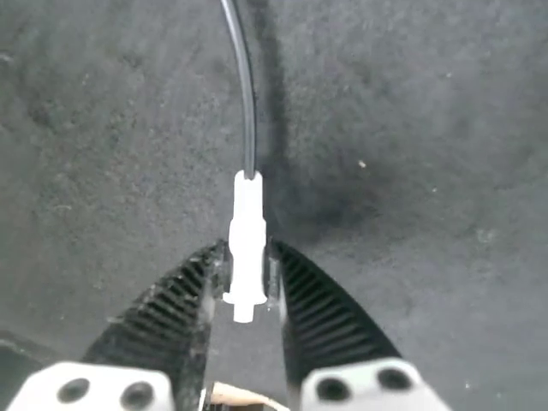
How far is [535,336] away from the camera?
0.168 metres

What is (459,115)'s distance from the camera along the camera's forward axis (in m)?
0.104

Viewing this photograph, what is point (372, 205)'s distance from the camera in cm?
12.7

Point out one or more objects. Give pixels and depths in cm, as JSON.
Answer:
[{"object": "white plug", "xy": [247, 213], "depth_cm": 12.2}]

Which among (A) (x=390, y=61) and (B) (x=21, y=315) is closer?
(A) (x=390, y=61)

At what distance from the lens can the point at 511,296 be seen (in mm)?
152

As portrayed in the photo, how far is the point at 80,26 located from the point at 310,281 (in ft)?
0.293

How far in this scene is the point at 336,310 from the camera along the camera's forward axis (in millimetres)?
99

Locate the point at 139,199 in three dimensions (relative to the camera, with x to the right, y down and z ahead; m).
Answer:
(-0.044, 0.000, 0.134)

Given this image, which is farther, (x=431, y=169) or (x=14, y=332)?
(x=14, y=332)

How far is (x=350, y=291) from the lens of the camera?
158 millimetres

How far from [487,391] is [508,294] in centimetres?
8.7

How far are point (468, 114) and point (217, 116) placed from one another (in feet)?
0.223

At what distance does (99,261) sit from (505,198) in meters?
0.149

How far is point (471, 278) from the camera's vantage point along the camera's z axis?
0.482 feet

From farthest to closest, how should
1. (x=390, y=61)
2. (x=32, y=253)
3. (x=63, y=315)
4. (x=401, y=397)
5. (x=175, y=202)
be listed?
(x=63, y=315)
(x=32, y=253)
(x=175, y=202)
(x=390, y=61)
(x=401, y=397)

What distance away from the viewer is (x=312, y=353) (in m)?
0.087

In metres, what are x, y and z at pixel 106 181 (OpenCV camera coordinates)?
(-0.054, -0.006, 0.130)
